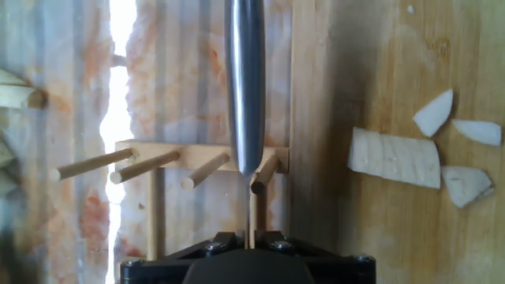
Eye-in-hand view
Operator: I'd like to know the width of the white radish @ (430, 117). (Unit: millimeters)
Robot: Roughly 18 millimeters
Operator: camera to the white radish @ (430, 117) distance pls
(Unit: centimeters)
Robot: Roughly 26.8 centimeters
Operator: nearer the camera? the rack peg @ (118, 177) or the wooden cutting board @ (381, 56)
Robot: The rack peg
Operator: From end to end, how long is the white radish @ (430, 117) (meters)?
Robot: Roughly 0.029 meters
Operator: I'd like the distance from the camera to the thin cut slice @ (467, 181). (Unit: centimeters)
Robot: Roughly 27.0 centimeters
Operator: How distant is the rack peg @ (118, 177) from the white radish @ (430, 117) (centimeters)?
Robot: Roughly 22.7 centimeters
